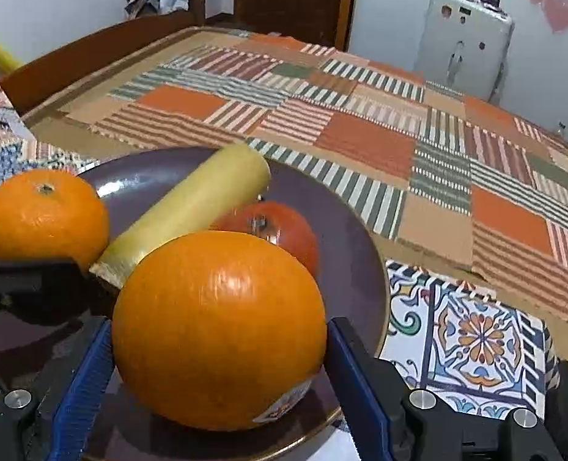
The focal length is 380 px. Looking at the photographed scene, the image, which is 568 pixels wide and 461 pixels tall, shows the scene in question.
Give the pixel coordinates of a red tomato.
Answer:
[275, 229]

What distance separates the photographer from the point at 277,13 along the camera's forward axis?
7.724ft

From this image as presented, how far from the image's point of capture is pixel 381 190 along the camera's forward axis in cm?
59.0

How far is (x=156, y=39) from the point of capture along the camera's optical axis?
3.260ft

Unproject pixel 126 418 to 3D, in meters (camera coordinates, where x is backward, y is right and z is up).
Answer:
(-0.119, -0.056, -0.071)

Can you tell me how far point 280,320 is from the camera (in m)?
0.097

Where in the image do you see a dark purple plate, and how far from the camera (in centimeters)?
[355,267], 18.2 centimeters

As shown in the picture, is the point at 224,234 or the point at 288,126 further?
the point at 288,126

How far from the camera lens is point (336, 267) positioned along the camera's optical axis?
0.603ft

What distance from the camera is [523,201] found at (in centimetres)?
64.9

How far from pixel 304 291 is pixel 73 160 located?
9.10 inches

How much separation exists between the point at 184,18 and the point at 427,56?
1.001 m

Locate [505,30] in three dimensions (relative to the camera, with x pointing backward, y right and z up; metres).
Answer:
(-1.159, 0.919, 0.772)

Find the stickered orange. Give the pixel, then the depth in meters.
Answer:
(46, 214), 0.131 meters

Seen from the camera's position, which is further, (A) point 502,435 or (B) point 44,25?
(B) point 44,25

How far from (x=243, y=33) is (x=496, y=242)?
101.3 centimetres

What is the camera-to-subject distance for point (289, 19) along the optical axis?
2353mm

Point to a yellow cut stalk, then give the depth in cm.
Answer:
(189, 206), 16.7 cm

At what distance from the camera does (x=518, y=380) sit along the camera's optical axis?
0.167 meters

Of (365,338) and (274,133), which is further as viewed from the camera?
(274,133)

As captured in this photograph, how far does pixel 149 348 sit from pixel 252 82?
0.836 m
